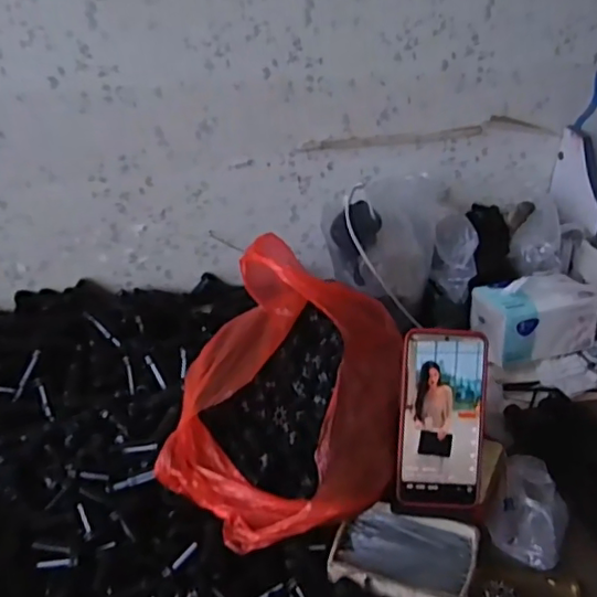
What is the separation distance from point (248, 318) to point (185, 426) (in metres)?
0.135

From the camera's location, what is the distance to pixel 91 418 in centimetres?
67.1

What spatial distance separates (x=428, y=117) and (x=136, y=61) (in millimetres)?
358

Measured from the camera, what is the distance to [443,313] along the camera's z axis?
0.837 meters

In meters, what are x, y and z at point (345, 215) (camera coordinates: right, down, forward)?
(0.061, -0.091, 0.739)

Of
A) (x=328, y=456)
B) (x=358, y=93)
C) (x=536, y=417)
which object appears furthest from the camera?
(x=358, y=93)

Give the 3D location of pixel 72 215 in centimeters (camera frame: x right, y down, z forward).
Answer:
(-25.9, -9.0, 80.6)

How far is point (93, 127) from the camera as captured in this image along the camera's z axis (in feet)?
2.499

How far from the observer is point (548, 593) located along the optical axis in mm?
525

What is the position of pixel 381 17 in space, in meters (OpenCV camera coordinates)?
(0.103, -0.320, 0.762)

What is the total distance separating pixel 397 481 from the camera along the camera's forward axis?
555 millimetres

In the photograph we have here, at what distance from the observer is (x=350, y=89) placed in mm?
797

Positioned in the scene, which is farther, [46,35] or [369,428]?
[46,35]

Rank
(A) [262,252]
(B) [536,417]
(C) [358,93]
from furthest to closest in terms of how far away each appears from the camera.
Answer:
(C) [358,93]
(B) [536,417]
(A) [262,252]

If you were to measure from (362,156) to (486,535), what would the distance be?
0.512 m

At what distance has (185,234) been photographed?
851 millimetres

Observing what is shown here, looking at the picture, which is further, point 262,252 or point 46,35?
point 46,35

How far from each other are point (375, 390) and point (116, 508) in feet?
0.869

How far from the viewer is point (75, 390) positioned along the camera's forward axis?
2.458 ft

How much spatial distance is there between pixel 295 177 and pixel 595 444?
19.67 inches

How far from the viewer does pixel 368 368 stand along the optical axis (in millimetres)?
602

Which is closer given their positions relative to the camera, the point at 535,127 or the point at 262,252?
the point at 262,252

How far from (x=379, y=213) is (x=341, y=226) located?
0.066m
